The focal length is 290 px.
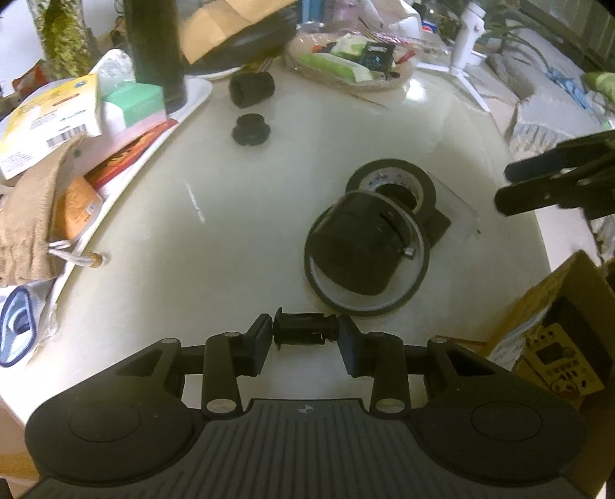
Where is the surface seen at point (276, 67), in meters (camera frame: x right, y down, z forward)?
(-0.047, -0.311, 0.396)

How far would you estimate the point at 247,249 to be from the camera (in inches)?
8.43

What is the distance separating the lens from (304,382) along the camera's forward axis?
6.56 inches

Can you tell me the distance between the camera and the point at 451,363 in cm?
8.0

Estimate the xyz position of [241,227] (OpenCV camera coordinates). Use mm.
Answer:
(-50, -23, 225)

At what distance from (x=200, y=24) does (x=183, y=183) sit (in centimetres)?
26.4

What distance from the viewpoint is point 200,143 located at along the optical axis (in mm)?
277

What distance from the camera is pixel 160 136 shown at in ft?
0.831

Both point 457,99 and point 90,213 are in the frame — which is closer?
point 90,213

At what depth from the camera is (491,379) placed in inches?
2.44

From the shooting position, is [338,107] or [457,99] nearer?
[338,107]

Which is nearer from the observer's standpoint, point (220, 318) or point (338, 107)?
point (220, 318)

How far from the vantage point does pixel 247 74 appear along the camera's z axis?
0.301 meters

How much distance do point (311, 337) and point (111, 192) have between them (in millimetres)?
234

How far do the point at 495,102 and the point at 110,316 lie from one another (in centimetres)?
146.4

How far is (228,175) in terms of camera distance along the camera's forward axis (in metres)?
0.255

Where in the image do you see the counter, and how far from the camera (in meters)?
(238, 230), 0.223 meters

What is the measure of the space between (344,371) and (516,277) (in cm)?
19.2
